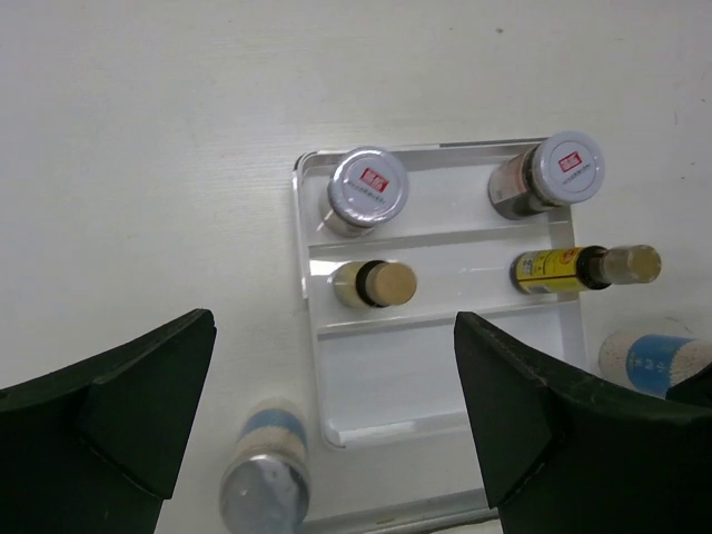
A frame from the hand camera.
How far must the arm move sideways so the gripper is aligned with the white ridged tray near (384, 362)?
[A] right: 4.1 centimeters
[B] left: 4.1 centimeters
A
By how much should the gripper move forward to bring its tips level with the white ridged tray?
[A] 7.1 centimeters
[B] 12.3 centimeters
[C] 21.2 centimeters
B
